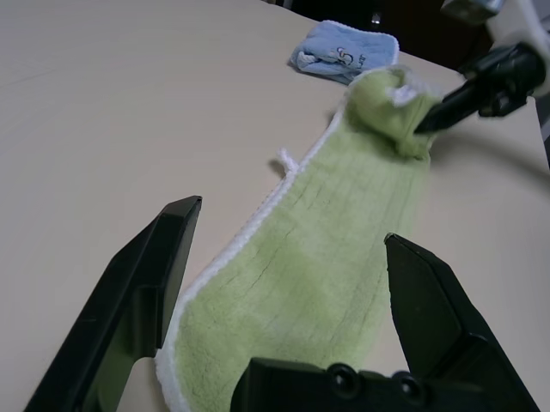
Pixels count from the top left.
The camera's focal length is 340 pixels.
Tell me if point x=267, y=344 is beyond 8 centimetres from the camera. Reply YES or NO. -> YES
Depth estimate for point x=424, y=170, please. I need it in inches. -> ~13.5 inches
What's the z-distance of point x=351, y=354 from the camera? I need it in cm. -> ~19.8 centimetres
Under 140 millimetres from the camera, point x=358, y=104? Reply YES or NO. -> NO
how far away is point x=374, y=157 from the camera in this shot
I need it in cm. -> ~33.9 centimetres
